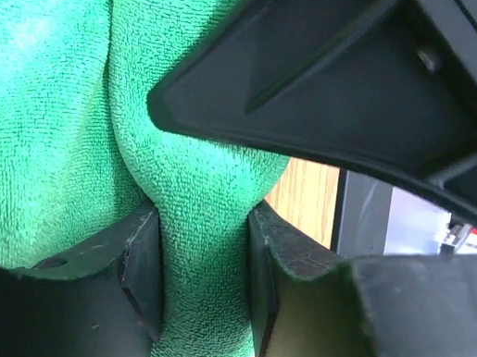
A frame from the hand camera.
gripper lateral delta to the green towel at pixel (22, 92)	1.9 inches left
